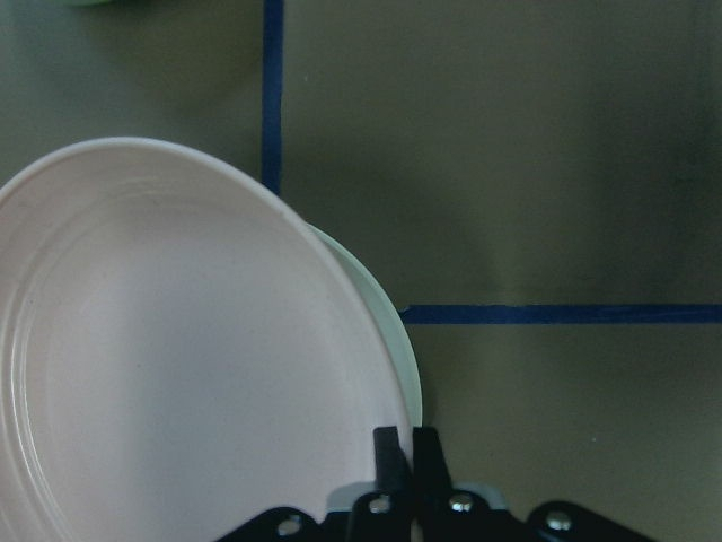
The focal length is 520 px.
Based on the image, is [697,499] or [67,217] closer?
[67,217]

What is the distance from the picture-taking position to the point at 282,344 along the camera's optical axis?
195 mm

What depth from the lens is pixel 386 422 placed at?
6.58 inches

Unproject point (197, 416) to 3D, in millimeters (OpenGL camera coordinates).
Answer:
(-68, -58, -214)

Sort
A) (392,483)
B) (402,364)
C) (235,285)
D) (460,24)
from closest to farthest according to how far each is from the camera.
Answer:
(392,483) < (235,285) < (402,364) < (460,24)

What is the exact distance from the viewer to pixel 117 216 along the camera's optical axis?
0.204 meters

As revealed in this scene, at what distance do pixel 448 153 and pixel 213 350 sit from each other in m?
0.150

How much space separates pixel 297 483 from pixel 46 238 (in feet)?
0.451

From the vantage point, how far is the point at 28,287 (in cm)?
21.5

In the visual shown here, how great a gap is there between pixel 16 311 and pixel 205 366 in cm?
8.4

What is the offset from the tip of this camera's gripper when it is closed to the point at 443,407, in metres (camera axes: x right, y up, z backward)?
(0.029, -0.011, -0.109)

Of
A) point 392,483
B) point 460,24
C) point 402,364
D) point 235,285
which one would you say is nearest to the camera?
point 392,483

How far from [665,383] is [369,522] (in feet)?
0.735

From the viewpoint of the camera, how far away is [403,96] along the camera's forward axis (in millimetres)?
266

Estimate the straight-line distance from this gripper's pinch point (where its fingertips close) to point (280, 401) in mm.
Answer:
59

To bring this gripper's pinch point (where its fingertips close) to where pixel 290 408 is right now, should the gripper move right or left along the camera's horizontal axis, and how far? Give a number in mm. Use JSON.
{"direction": "left", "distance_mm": 40}

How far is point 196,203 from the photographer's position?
195 mm

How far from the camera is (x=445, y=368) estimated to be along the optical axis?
0.269 m

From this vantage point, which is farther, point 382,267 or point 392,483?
point 382,267

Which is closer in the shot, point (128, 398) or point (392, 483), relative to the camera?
point (392, 483)

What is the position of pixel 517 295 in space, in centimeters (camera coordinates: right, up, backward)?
(7.9, -1.1, -26.8)

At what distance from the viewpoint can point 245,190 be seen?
0.185 meters

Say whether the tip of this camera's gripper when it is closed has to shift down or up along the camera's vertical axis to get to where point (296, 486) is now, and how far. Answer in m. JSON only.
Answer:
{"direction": "down", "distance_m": 0.023}

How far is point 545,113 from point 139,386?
231 millimetres

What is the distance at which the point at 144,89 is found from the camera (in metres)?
0.266

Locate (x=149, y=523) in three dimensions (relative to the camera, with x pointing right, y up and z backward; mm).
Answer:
(-90, -105, -220)

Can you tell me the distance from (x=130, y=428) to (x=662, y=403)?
258 millimetres
